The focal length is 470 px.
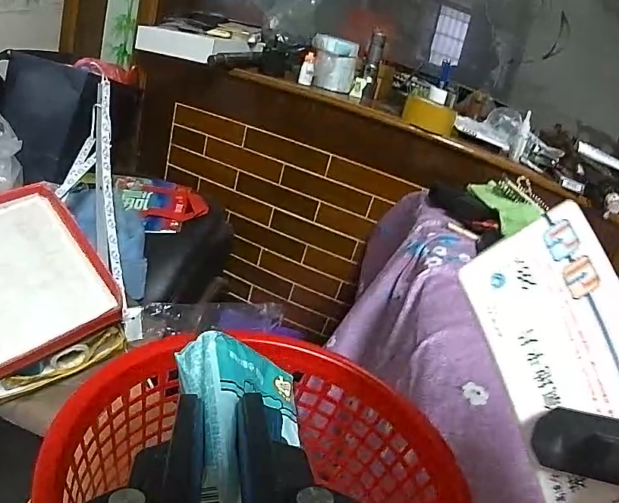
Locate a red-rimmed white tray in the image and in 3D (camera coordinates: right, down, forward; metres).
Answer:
[27, 284], at (-0.388, 0.041, 0.561)

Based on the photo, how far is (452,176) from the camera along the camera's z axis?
2.885 feet

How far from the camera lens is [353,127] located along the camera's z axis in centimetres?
91.3

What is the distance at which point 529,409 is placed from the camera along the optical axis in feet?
0.443

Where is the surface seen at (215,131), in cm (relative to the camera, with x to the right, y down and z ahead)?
(-20.7, -27.4, 102.1)

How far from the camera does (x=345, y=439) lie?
10.61 inches

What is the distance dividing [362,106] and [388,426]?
0.747m

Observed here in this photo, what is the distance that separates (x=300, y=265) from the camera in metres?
1.061

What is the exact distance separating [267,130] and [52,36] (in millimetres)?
882

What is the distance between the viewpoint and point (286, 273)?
1081 millimetres

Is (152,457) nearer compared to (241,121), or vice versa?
(152,457)

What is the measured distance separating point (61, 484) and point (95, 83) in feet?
2.847

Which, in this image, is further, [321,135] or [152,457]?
[321,135]

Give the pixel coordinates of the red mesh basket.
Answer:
(88,435)

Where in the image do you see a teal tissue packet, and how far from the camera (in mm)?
(224, 390), 116 mm

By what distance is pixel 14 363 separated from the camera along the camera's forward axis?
47.5cm

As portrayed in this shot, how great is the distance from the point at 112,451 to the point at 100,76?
0.846m

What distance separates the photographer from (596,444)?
11.1 centimetres

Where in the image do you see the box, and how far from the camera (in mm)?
[558, 314], 137 mm

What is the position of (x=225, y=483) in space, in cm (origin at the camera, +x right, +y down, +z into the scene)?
(-1.8, 5.4, 9.8)

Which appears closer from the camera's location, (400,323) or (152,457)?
(152,457)

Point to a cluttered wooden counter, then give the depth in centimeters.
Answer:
[376,102], 97.7 centimeters
